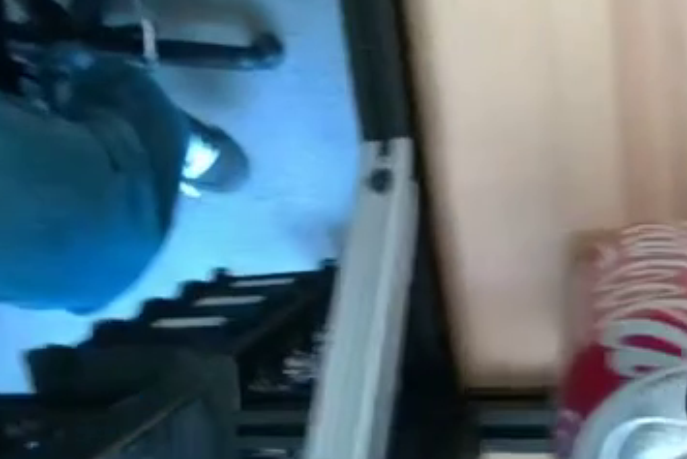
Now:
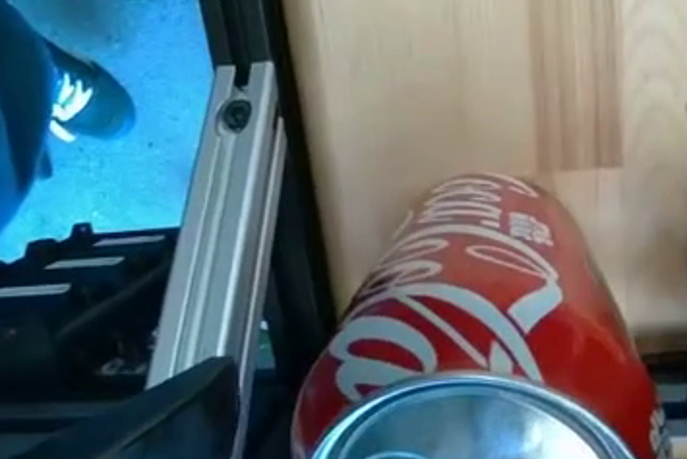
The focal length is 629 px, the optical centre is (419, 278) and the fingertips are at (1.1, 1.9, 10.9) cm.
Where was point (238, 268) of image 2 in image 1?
[385, 301]
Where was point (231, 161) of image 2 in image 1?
[375, 218]
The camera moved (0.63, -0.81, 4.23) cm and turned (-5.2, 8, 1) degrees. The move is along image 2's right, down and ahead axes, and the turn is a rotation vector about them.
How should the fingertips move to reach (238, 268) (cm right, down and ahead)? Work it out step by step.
Match in image 1: (385, 301)
Lens distortion: small
Without the rotation = (385, 301) rotated by (5.2, -8, -1) degrees = (295, 245)
Shift in x = 295 − 238 = 57 px
Pixels from centre = 295 − 419 = -124 px
Depth = (focal length × move right − pixels from centre × move ahead) / shift = (629 × 0.63 − (-124) × 4.23) / 57 = (396.27 − (-524.52)) / 57 = 920.79 / 57 = 16.2 cm
Right of the camera = (x − centre x) × depth / focal length = (238 − 419) × 16.2 / 629 = -4.7 cm
Down from the camera = (y − centre y) × depth / focal length = (268 − 278) × 16.2 / 629 = -0.3 cm
Offset = (right, down, depth) − fingertips = (-4.7, -0.3, 16.2) − (1.1, 1.9, 10.9) = (-5.8, -2.2, 5.3) cm
Between the fingers? no
